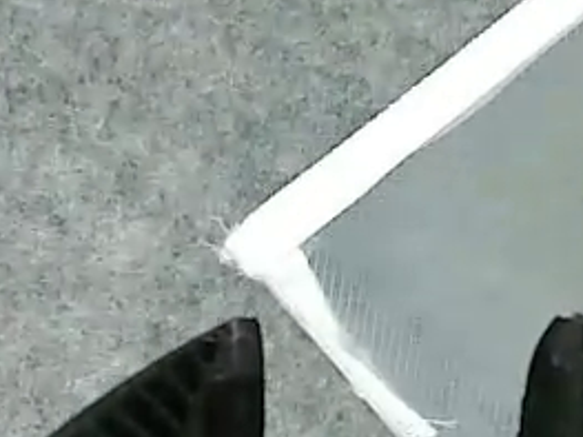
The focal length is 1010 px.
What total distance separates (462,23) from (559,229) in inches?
2.06

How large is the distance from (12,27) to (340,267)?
9.2cm

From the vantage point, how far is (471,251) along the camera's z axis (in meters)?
0.231

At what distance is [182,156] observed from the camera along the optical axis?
23.2cm

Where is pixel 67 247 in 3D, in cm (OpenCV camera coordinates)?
(-5.2, 0.7, 23.4)

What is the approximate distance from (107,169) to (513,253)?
9.5cm

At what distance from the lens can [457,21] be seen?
227 mm

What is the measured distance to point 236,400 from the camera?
0.121 meters

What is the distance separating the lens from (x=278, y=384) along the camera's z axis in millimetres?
236

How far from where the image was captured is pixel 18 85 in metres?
0.231

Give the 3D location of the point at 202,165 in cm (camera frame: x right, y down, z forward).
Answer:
(-2.0, -1.2, 23.2)

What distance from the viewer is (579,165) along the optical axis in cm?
23.0

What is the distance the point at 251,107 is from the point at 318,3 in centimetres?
2.8

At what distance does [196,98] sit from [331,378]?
0.236 feet

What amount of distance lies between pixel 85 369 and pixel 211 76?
7.4 centimetres

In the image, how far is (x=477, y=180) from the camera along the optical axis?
23.1 cm

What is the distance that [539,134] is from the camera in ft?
0.752

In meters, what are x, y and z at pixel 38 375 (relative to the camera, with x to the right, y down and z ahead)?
(-0.059, 0.037, 0.237)
